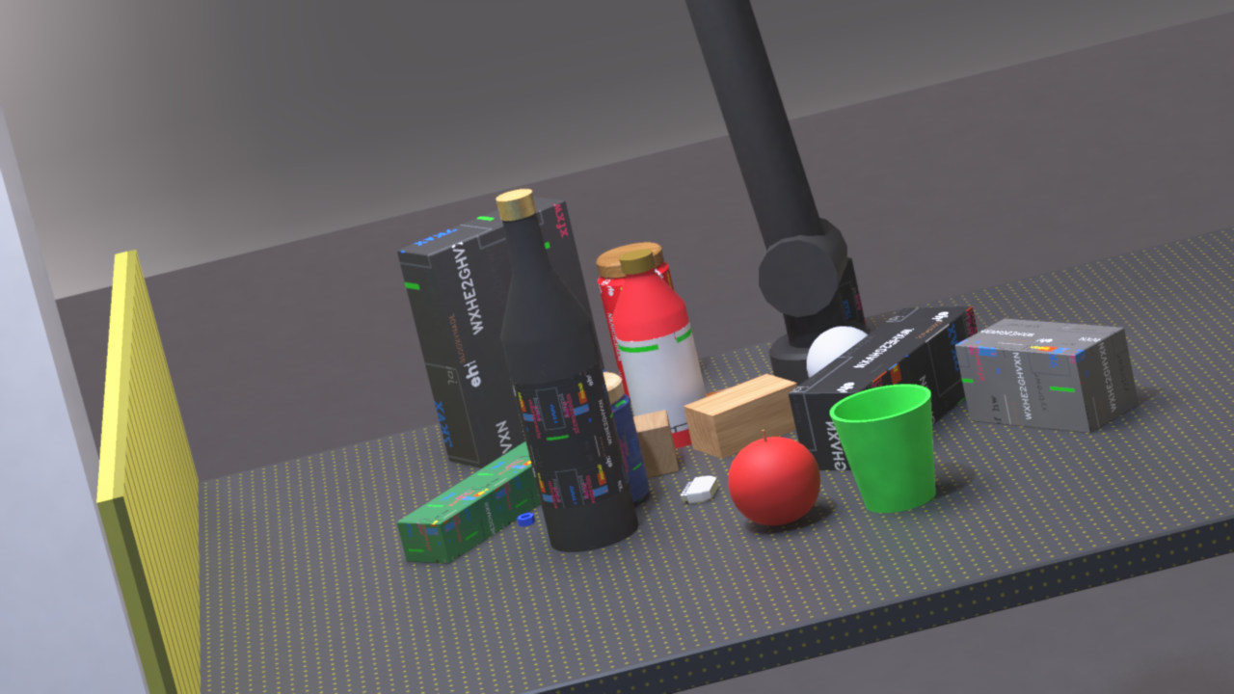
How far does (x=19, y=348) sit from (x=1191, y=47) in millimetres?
3959

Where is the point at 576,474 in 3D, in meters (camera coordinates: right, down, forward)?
(-0.034, 0.105, 3.104)

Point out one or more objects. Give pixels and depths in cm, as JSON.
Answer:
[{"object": "cup", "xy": [889, 445], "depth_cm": 302.2}, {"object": "bottle", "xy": [657, 345], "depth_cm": 330.3}]

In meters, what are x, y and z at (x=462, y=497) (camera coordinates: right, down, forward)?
(-0.132, 0.129, 3.211)

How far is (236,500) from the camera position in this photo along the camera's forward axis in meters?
3.470

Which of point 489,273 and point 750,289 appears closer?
point 489,273

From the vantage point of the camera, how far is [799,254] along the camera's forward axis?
3368 millimetres

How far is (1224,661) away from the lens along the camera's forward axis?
15.313 feet

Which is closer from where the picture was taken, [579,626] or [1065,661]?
[579,626]

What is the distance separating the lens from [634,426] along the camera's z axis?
10.510 ft

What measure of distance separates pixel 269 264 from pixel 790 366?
4364 mm

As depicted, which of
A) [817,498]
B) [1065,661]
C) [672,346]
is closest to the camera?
[817,498]

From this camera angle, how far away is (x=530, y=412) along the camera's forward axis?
309.9 cm

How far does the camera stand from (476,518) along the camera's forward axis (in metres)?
3.197

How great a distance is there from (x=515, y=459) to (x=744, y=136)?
1.175 feet

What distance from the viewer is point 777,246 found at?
336.9 cm

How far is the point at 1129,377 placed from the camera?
10.349ft

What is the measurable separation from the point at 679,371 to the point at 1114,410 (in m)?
0.400
